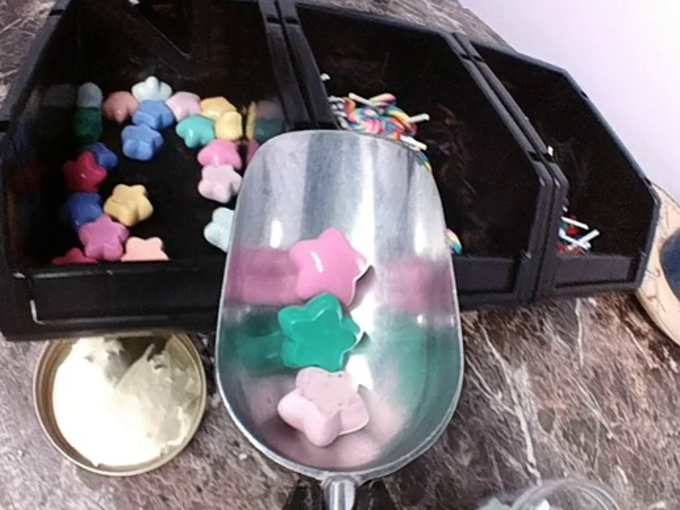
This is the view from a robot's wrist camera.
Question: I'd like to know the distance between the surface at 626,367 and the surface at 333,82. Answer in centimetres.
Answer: 30.2 cm

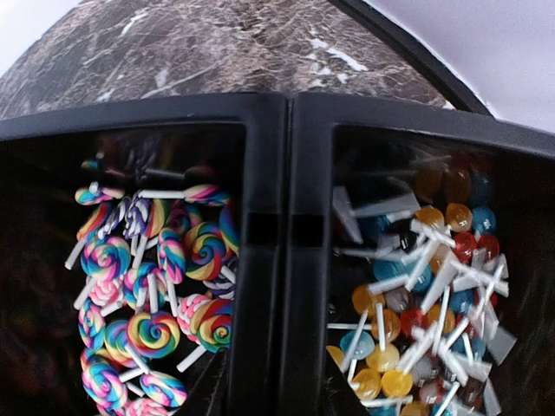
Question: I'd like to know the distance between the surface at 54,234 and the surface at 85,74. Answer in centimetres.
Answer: 12.4 cm

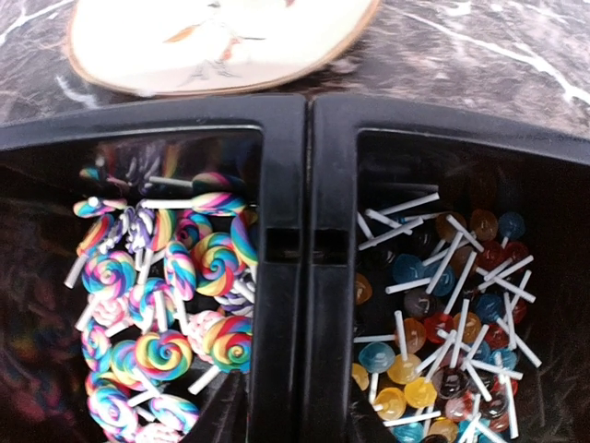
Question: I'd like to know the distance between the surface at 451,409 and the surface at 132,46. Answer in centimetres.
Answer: 25.9 cm

